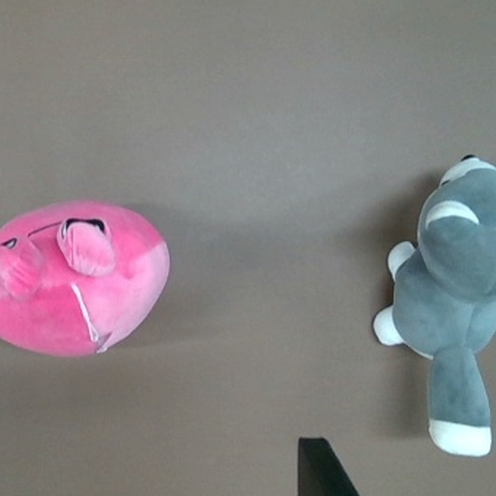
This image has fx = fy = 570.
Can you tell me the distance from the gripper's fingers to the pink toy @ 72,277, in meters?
The fingertips are 0.314 meters from the pink toy @ 72,277.

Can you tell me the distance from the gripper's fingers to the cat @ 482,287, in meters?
The fingertips are 0.433 meters from the cat @ 482,287.

